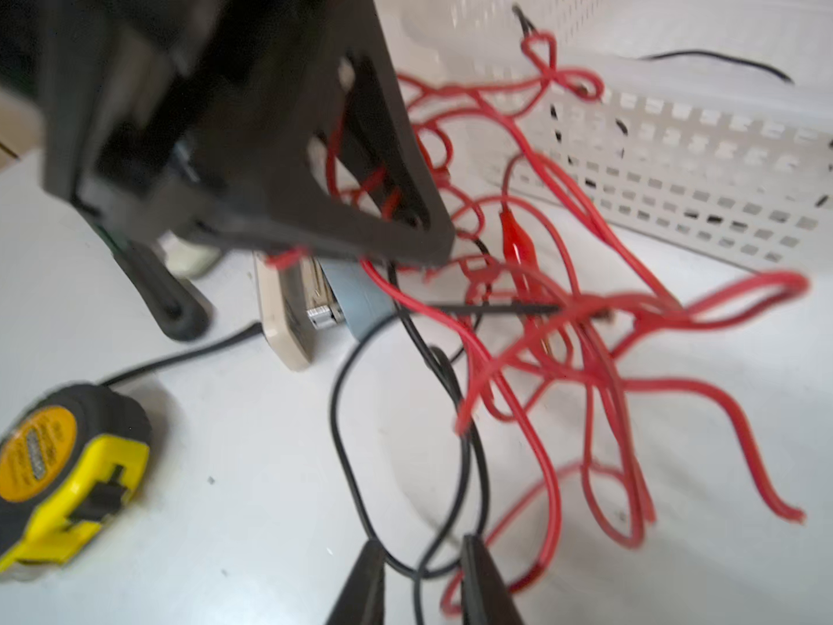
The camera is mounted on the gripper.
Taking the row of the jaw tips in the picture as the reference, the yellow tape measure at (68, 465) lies above it.
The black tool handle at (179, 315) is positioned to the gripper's left.
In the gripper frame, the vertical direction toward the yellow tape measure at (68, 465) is down.
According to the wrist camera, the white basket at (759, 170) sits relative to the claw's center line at 2.9 inches up.
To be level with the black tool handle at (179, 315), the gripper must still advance 6.7 inches.
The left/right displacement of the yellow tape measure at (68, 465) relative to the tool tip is 6.3 inches to the left.
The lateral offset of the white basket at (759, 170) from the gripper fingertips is 5.4 inches to the right.
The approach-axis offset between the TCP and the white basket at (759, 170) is 4.2 inches.
